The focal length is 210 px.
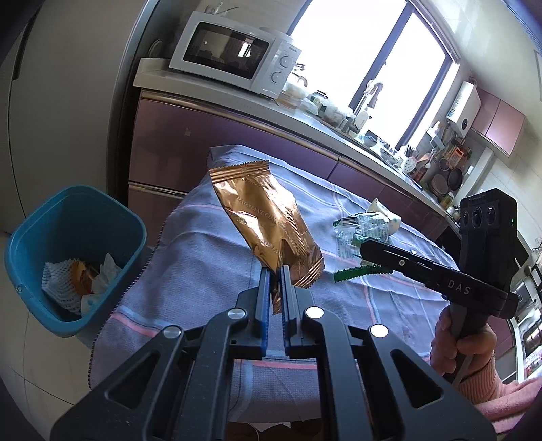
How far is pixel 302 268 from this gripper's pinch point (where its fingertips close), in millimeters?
25

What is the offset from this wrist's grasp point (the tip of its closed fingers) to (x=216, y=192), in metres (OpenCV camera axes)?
(-0.037, -0.052, 0.002)

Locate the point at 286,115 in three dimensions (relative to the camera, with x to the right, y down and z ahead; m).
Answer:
(0.041, -0.328, 0.601)

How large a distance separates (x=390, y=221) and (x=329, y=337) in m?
0.439

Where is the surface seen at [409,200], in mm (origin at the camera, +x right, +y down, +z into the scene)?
(824, -113, 1067)

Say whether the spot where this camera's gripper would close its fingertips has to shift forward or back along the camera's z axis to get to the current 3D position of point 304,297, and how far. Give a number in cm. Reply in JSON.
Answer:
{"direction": "back", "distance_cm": 3.7}

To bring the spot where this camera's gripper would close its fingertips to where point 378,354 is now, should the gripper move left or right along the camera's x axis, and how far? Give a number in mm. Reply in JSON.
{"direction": "right", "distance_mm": 35}

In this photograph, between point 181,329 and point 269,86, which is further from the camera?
point 269,86

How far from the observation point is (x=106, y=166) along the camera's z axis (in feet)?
1.491

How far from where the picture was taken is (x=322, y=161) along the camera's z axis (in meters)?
0.742

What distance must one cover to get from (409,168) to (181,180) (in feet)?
5.933

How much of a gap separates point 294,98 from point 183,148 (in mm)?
572

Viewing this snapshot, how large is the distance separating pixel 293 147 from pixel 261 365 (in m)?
0.654

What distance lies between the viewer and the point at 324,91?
1140 millimetres

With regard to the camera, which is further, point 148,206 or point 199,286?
point 148,206

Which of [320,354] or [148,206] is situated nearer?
[320,354]

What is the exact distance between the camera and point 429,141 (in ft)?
4.696

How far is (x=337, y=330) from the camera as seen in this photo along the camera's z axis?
0.068m

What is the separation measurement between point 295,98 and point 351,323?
93.0cm

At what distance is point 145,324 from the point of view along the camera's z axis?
124 millimetres

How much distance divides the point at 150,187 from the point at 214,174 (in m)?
0.646

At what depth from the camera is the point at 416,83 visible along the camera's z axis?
1.207 metres

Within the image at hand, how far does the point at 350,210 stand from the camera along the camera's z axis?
1.466ft

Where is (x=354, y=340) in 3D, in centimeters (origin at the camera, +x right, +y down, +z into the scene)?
(3.1, 4.7, 6.7)

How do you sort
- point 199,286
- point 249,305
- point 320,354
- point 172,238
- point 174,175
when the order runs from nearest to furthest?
point 320,354, point 249,305, point 199,286, point 172,238, point 174,175

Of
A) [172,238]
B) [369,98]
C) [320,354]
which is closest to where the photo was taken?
[320,354]

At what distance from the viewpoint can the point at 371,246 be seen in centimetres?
17.0
